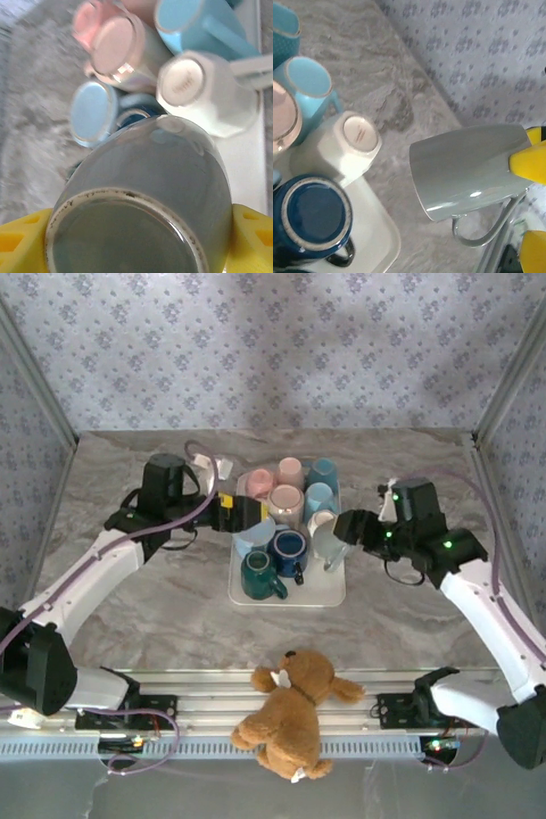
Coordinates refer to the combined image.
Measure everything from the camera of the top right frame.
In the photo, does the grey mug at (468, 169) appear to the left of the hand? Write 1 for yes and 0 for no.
0
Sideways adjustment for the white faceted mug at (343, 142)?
Left: 5 centimeters.
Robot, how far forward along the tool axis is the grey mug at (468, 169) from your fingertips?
About 13 centimeters.
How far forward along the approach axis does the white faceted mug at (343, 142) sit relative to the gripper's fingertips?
About 18 centimeters.
